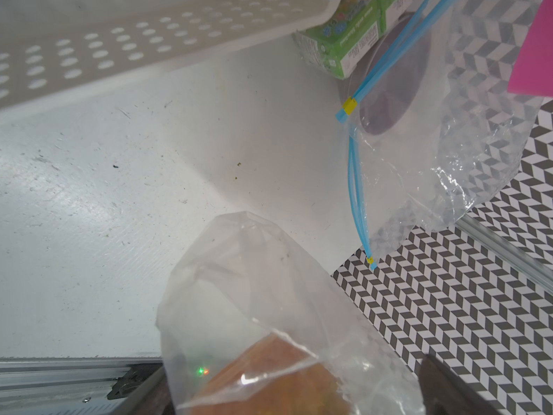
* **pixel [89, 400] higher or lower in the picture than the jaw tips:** lower
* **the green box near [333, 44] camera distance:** 19.2 cm
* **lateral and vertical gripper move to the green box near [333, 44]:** 3.8 cm right, then 12.3 cm up
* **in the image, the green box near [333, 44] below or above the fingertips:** above
